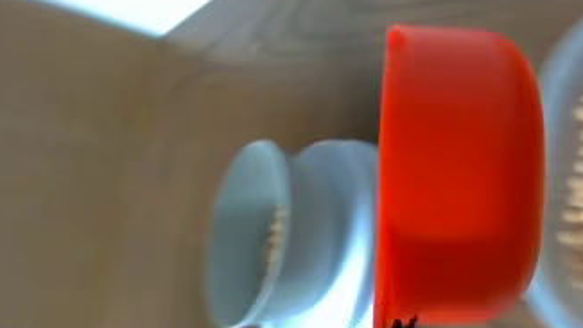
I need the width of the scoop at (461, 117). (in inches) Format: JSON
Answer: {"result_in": 1.1}
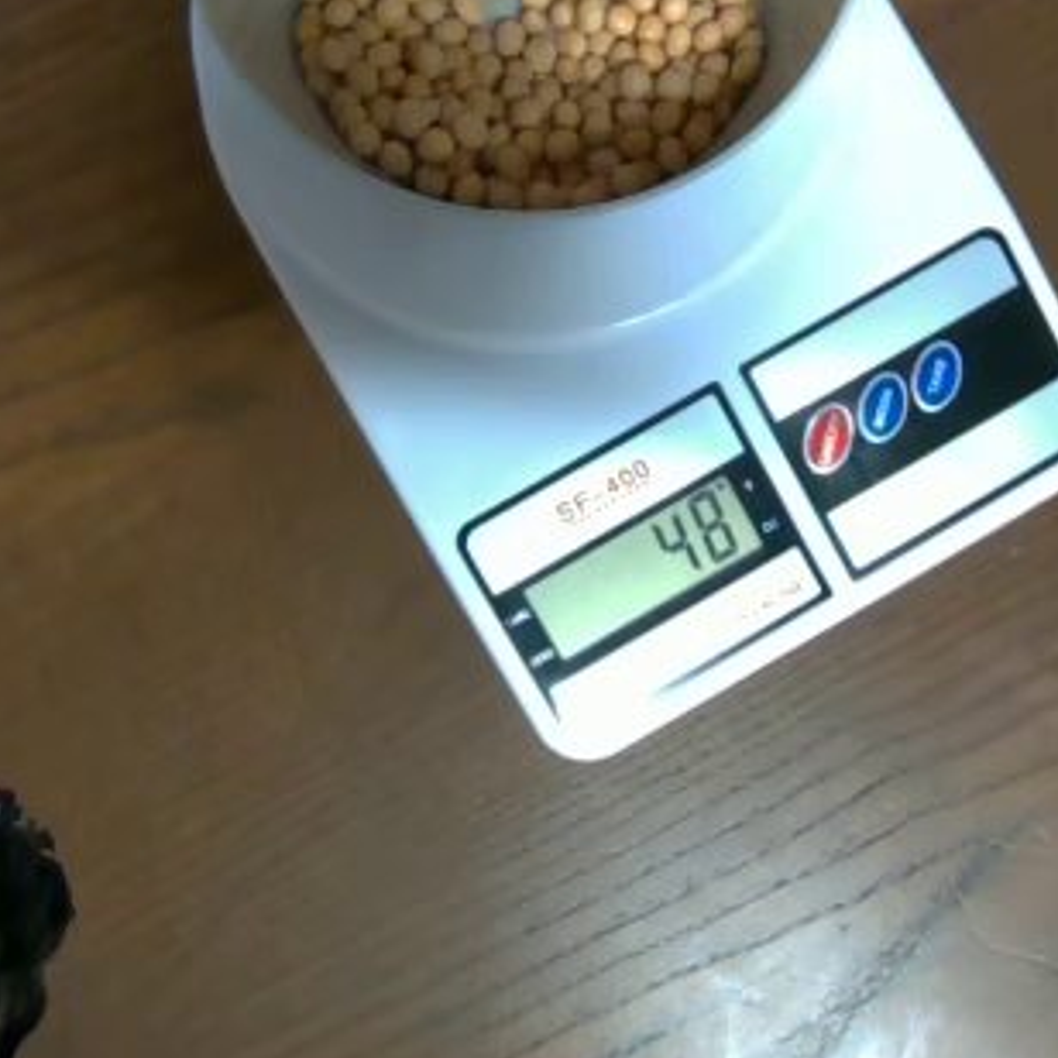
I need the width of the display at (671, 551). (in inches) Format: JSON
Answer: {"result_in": 0.8}
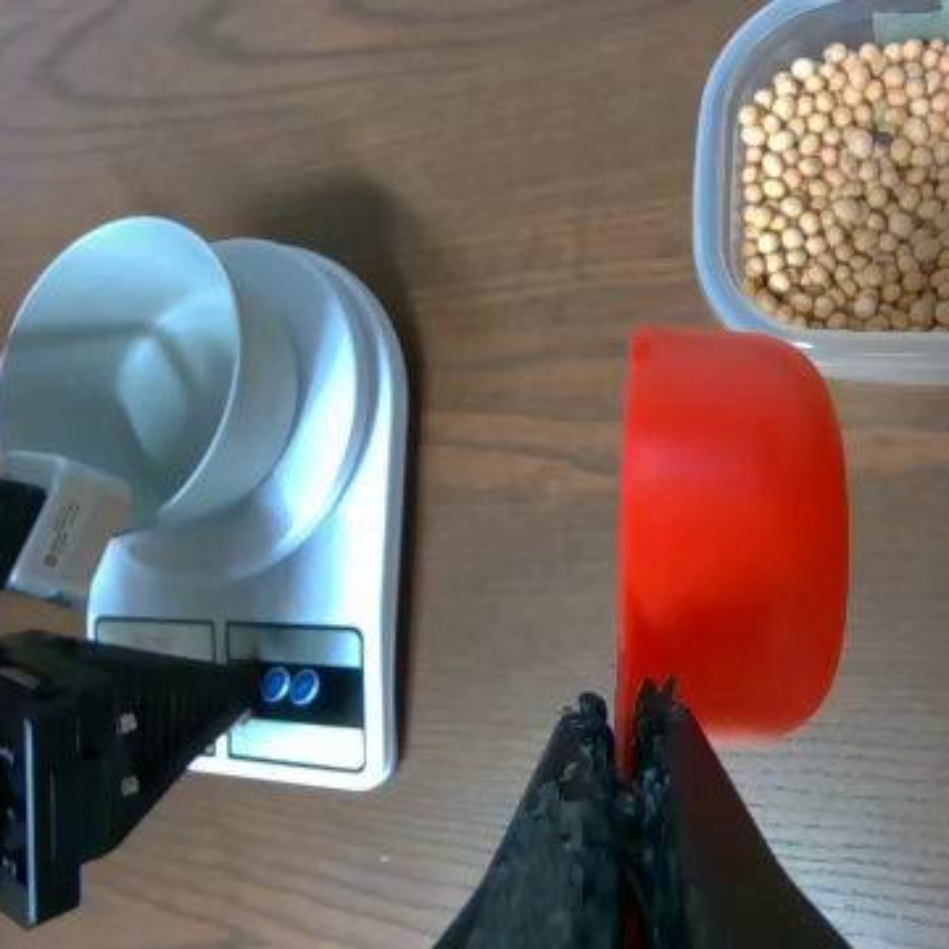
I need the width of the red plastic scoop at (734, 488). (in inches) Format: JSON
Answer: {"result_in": 1.2}
